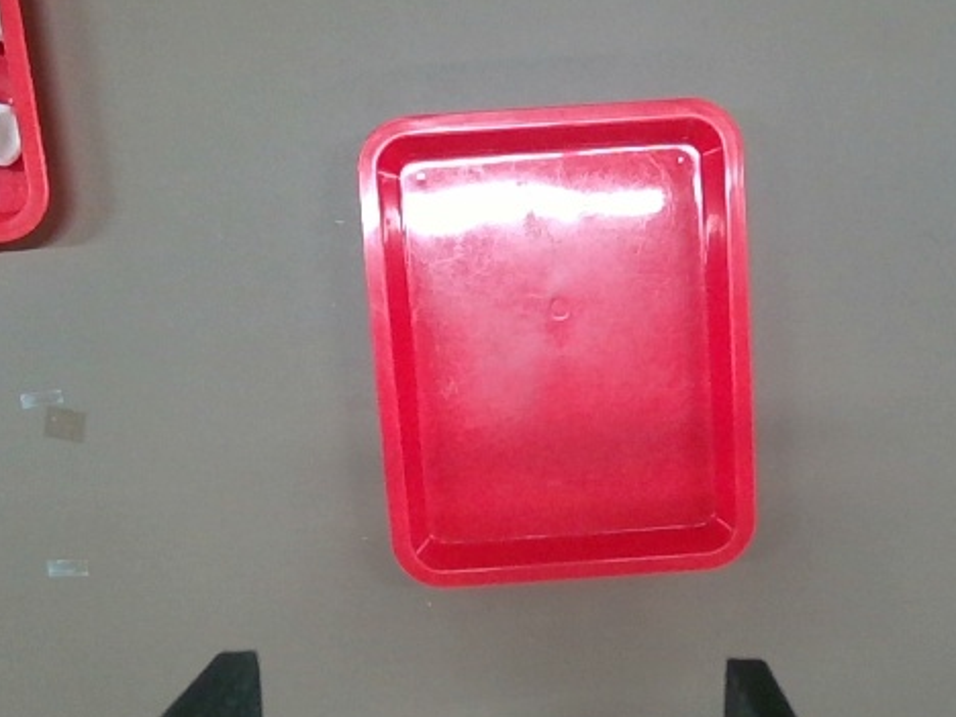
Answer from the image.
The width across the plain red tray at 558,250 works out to 26 centimeters.
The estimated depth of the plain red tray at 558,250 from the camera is 58 centimeters.
